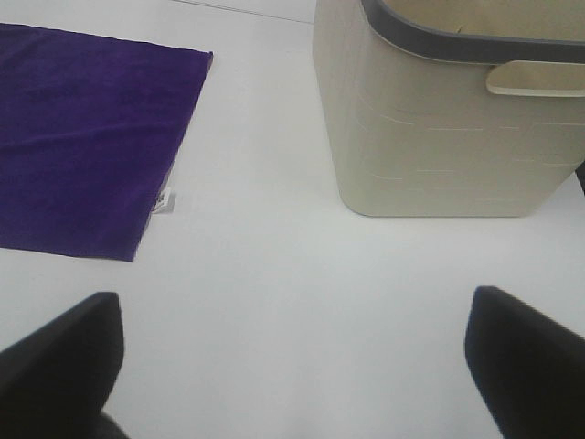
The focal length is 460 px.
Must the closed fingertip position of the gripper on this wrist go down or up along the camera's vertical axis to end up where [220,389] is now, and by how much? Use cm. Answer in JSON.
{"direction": "down", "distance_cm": 10.4}

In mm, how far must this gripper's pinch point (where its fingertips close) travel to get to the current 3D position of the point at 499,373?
50

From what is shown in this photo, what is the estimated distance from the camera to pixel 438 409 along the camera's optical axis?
0.337 metres

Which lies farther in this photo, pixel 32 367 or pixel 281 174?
pixel 281 174

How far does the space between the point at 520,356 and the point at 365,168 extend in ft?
0.980

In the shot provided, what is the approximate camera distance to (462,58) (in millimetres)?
291

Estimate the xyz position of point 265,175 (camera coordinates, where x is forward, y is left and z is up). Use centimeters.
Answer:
(46.5, 2.8, 2.9)

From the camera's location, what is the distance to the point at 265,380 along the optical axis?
34.2 centimetres

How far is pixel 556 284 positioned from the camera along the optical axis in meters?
0.408

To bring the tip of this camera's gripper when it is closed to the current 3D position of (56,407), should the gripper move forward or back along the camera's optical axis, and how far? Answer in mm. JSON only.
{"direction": "back", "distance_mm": 31}

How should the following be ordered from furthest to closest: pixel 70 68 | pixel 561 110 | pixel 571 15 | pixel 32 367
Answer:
1. pixel 70 68
2. pixel 571 15
3. pixel 561 110
4. pixel 32 367

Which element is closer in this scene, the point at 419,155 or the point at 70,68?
the point at 419,155

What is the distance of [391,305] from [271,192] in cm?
15.6

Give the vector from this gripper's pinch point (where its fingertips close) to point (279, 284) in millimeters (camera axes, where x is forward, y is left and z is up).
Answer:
(270, 12, -38)

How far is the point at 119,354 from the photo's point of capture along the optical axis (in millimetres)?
119

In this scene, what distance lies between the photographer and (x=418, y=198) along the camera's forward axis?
0.414 metres

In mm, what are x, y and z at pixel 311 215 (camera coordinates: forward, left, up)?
(437, -18, -11)

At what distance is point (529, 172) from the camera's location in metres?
0.390

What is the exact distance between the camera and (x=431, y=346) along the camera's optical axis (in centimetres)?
36.6

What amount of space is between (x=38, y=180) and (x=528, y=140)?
1.425ft

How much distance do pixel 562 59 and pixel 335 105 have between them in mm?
209

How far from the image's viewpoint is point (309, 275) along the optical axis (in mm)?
398

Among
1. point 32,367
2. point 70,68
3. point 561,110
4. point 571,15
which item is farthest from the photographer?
point 70,68

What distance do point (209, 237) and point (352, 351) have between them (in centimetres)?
16.0

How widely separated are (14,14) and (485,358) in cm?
70.5

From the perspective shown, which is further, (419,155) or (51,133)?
(51,133)

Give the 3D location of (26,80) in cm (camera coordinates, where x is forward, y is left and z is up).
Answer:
(52.5, 30.2, 14.1)
